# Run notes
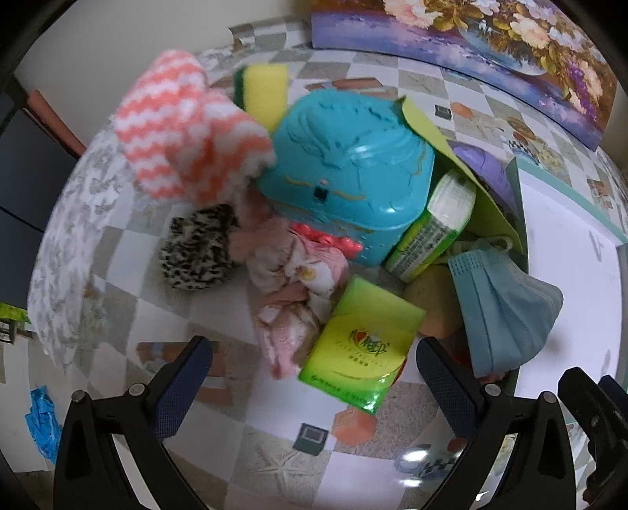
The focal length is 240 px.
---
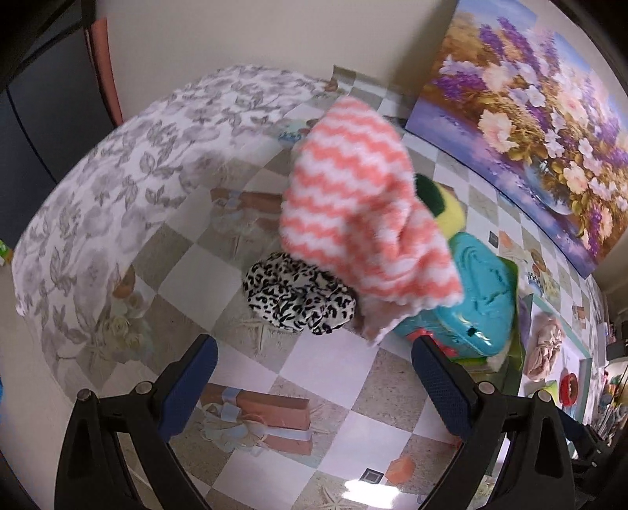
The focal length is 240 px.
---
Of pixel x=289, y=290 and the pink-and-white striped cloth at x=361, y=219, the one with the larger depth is pixel x=289, y=290.
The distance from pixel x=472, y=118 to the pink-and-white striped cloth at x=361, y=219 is 0.36 m.
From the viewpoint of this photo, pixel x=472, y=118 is 0.28 m away.
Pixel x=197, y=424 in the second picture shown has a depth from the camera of 0.15 m.
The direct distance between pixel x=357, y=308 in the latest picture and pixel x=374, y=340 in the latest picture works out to 0.04 m.
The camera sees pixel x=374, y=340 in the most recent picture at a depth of 0.18 m.
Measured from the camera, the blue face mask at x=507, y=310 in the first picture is 0.10 m away.
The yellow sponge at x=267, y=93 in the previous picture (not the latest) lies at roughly 0.10 m from the camera.
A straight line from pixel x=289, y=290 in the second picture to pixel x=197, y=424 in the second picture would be 0.14 m long.
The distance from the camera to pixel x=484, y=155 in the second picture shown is 0.31 m.
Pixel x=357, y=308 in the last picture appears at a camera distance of 0.21 m.
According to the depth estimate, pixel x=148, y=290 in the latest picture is 0.19 m from the camera.
